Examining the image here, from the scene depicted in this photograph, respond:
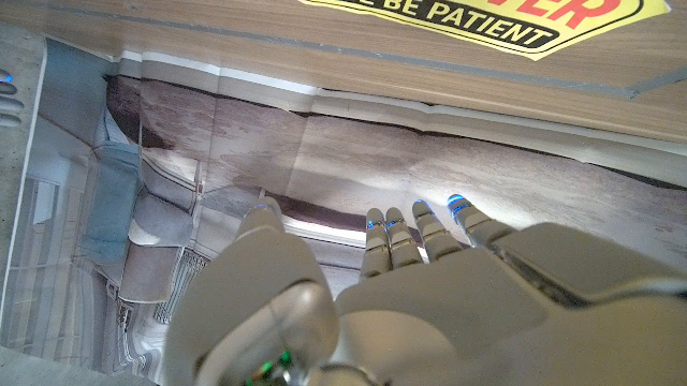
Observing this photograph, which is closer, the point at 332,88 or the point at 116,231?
the point at 332,88

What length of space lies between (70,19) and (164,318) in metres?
0.605

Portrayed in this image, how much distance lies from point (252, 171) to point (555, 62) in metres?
0.516

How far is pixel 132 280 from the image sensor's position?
0.633 m

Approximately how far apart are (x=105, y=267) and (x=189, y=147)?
0.472 metres

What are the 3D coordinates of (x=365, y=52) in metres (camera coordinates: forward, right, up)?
(0.292, 0.026, 0.173)

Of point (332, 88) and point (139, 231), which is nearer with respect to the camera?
point (332, 88)

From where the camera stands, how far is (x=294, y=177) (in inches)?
19.08

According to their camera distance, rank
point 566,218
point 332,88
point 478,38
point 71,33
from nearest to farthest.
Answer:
point 478,38, point 566,218, point 332,88, point 71,33

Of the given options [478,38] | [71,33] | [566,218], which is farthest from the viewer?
[71,33]

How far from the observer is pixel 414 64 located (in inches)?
11.60

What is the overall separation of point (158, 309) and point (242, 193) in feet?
1.195

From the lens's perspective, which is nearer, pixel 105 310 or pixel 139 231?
pixel 139 231

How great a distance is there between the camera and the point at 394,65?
31.1 centimetres

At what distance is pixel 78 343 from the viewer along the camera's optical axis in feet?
2.497

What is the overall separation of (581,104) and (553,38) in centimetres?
16.0

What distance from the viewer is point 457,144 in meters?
0.393

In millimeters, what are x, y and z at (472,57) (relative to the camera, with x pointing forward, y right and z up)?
(247, 133, 141)

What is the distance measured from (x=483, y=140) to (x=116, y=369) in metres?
1.118

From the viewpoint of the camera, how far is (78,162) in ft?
2.309

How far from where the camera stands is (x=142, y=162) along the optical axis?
58.9 centimetres

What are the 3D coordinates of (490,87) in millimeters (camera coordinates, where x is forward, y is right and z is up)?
(308, 188, 140)

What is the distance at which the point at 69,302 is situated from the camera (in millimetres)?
755
